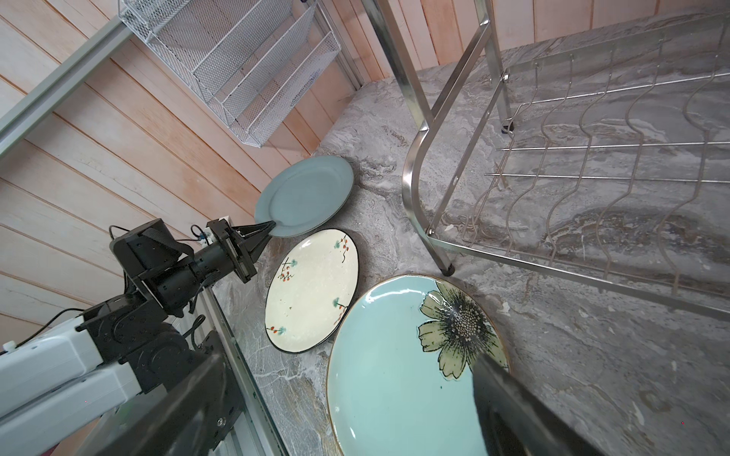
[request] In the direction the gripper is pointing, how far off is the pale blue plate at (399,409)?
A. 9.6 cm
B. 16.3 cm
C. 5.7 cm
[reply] A. 9.6 cm
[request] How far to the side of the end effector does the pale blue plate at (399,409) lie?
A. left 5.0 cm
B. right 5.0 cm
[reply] B. right 5.0 cm
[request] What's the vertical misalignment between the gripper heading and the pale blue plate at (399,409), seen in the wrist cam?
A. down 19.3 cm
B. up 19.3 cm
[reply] A. down 19.3 cm
